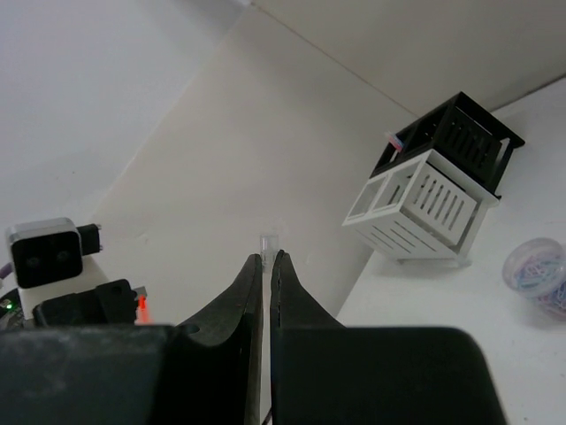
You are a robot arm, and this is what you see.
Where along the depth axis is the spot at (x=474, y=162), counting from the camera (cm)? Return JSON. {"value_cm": 50.3}
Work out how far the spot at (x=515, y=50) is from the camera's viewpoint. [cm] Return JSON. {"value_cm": 57.1}
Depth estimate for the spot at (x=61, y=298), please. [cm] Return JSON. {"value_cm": 23.2}
